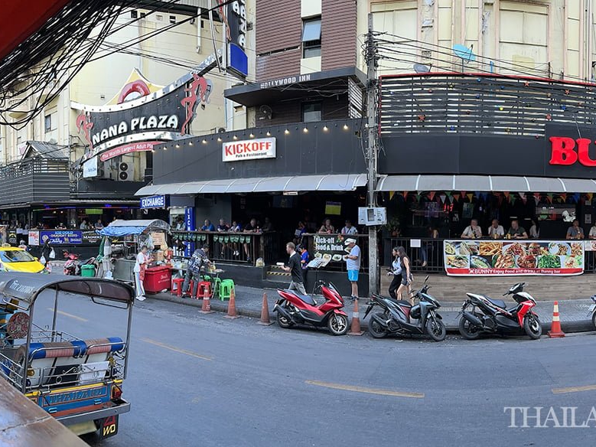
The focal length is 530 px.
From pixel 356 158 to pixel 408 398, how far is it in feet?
37.0

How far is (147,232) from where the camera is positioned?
66.0ft

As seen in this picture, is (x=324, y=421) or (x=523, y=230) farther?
(x=523, y=230)

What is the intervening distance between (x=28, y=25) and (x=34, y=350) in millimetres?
3610

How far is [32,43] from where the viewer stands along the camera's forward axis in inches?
174

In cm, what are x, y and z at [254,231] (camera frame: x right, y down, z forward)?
(-159, 29, 1915)

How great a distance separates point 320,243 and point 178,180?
8.85 meters

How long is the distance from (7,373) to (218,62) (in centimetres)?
1642

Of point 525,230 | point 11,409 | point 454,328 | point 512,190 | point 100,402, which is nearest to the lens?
point 11,409

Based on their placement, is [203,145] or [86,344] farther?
[203,145]

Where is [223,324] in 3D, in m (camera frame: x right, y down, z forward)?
(-1.85, 2.51, 13.01)

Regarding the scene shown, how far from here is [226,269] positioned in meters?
20.0

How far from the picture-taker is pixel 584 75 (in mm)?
19181

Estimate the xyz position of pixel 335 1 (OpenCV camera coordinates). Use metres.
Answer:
(1.45, -8.60, 20.30)

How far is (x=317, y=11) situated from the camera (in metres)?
20.7

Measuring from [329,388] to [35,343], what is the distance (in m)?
4.03

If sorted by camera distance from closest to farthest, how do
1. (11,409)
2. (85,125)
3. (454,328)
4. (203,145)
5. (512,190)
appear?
(11,409) < (454,328) < (512,190) < (203,145) < (85,125)

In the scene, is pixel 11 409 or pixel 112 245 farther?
pixel 112 245

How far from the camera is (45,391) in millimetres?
5247

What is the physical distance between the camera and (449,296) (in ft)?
50.8

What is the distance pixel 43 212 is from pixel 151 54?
14.6 m

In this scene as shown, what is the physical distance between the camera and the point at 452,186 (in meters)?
15.5

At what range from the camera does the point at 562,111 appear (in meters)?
17.1
